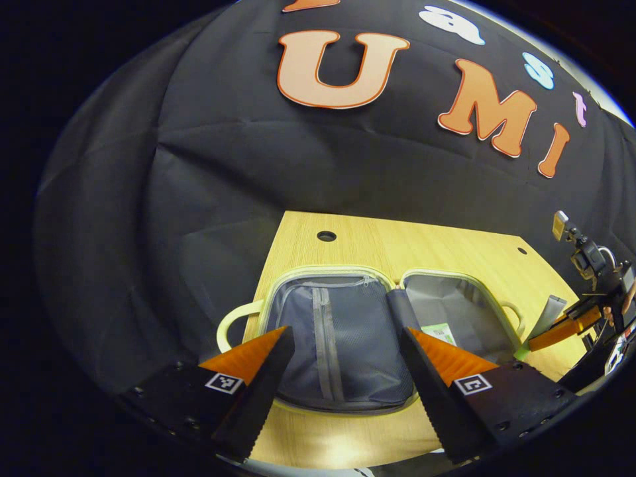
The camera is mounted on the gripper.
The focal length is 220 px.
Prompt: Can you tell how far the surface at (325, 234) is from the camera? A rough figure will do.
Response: Around 652 mm.

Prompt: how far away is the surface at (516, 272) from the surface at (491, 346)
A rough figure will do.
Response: Around 469 mm.

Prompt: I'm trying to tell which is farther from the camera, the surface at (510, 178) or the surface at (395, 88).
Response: The surface at (510, 178).

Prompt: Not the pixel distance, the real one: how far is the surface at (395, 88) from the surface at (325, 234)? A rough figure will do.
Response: Around 528 mm.

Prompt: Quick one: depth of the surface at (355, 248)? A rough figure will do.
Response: Around 596 mm.

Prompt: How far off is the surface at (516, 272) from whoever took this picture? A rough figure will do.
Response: Around 500 mm.

